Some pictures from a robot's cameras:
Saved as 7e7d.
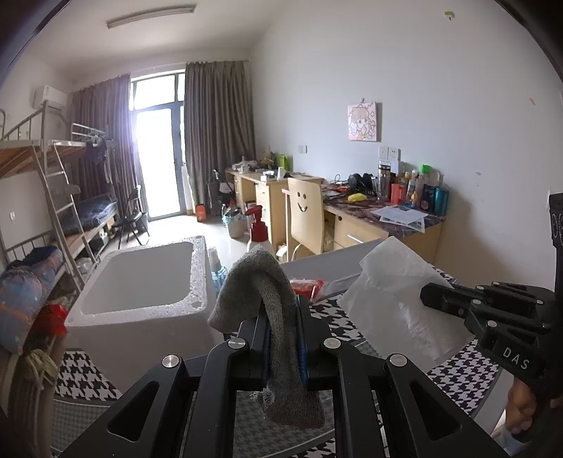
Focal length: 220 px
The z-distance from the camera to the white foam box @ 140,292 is 0.3 m.
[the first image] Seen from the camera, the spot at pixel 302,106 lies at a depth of 2.0 m.
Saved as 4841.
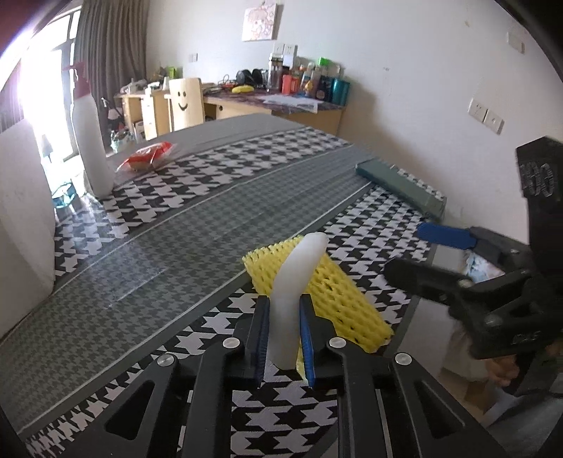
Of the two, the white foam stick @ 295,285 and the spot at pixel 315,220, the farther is the spot at pixel 315,220.
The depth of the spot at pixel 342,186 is 0.3 m.
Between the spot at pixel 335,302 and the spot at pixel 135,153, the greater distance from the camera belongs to the spot at pixel 135,153.
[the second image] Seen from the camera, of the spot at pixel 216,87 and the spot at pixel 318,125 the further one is the spot at pixel 216,87.
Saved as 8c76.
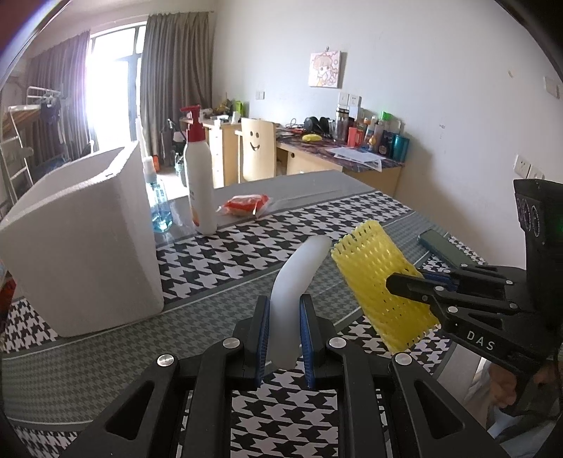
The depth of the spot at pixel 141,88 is 2.1 m.
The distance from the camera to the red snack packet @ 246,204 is 0.4 m.
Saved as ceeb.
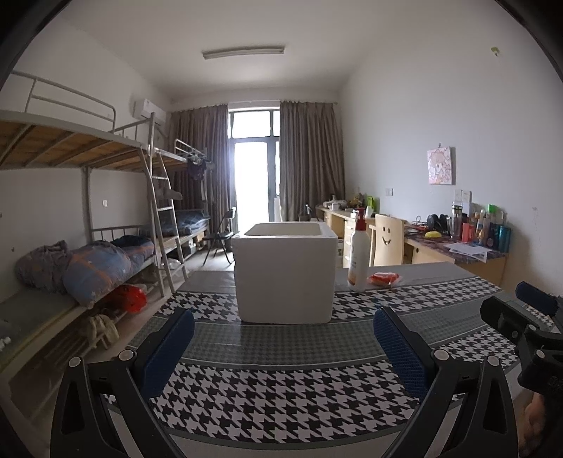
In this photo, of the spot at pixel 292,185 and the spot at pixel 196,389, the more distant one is the spot at pixel 292,185.
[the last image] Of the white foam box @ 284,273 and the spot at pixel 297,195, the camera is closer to the white foam box @ 284,273.
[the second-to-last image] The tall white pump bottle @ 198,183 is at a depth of 0.3 m.
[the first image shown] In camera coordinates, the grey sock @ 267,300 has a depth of 0.1 m.
